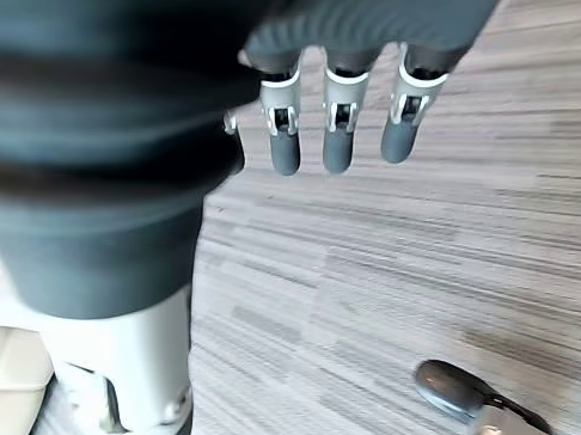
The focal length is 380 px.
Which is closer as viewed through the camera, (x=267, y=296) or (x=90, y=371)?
(x=90, y=371)

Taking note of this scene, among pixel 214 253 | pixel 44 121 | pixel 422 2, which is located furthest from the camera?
pixel 214 253

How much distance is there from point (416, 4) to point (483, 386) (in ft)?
1.888

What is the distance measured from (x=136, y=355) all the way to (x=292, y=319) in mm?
770

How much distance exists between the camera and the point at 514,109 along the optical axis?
0.717 metres

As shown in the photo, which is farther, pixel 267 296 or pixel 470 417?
pixel 267 296

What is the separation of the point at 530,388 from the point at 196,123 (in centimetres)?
67.3

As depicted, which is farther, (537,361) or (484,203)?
(484,203)

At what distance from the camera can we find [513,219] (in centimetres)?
65.1

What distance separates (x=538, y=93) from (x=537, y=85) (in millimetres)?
18

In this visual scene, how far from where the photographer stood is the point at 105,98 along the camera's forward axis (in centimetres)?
4.2

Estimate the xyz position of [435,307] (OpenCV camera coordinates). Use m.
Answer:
(0.250, 0.156, 0.661)

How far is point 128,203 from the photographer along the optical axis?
0.047 meters

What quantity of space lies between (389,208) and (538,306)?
29.8 centimetres

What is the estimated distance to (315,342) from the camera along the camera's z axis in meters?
0.755

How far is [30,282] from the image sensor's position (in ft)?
0.160

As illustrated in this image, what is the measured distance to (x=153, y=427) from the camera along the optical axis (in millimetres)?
72

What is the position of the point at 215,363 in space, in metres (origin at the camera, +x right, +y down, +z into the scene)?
(-0.178, 0.350, 0.870)

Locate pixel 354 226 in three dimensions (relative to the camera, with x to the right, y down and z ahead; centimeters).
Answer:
(13.4, 1.9, 80.4)

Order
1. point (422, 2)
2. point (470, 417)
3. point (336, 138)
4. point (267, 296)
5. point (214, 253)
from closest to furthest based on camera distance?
point (422, 2), point (336, 138), point (470, 417), point (267, 296), point (214, 253)

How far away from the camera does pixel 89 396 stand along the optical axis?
0.206 ft

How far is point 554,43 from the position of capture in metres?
0.724

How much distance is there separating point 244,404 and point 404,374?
35.5 centimetres
